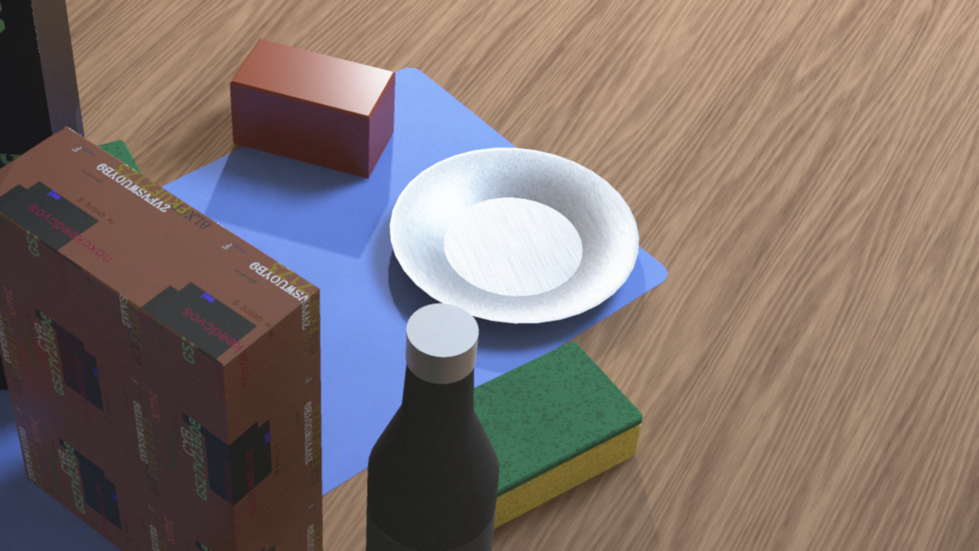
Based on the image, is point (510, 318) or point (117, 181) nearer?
point (117, 181)

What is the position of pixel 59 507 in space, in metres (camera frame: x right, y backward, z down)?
(-0.230, -0.920, 0.124)

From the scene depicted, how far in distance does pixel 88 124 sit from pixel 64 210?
37.6 cm

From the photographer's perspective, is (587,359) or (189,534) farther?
(587,359)

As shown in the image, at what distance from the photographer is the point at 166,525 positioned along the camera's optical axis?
84.6 cm

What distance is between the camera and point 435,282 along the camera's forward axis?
3.396 feet

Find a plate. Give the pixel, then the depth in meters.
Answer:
[514,235], 1.081 meters

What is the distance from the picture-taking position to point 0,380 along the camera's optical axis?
38.07 inches

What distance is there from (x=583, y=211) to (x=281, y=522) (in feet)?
1.13

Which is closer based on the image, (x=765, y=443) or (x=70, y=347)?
(x=70, y=347)

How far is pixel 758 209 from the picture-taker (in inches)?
44.02

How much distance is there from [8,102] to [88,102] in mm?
334

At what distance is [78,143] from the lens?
31.66 inches

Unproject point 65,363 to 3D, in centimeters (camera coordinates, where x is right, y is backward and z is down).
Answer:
(-20.1, -81.5, 4.1)

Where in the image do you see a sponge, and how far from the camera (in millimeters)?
(554, 427), 935 millimeters

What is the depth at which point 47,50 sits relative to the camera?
32.05 inches

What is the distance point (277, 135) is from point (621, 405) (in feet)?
1.02

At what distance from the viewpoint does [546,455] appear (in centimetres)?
92.1

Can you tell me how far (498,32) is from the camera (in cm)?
123.0
